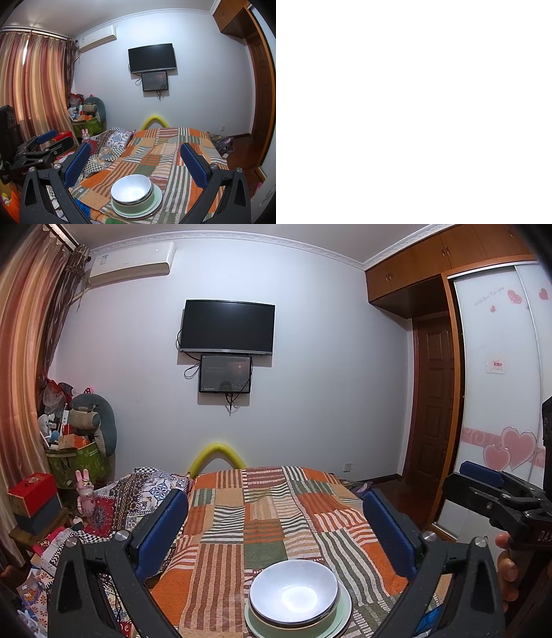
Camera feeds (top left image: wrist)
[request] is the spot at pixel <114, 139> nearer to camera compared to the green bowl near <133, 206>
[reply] No
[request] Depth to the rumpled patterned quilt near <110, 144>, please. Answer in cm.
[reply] 95.2 centimetres
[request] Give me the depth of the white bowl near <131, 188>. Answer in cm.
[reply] 34.0 centimetres
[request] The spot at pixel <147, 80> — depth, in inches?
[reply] 62.1 inches
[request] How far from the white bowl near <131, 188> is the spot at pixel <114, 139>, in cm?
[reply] 68.3 centimetres
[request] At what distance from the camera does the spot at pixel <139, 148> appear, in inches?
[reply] 33.3 inches
